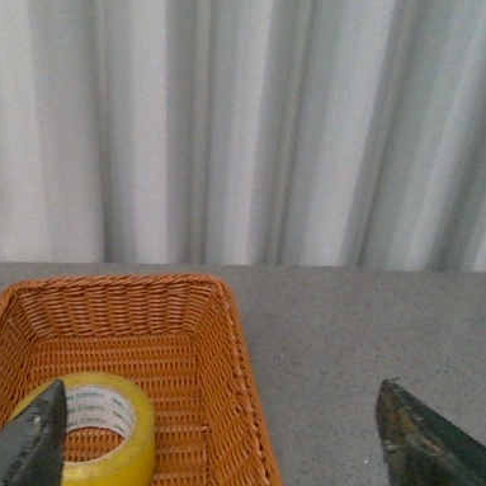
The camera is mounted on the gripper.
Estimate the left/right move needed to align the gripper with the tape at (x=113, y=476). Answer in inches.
1.9 in to the left
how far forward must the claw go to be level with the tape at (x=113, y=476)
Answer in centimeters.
15.4 cm
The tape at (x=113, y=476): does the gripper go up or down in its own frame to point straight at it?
down
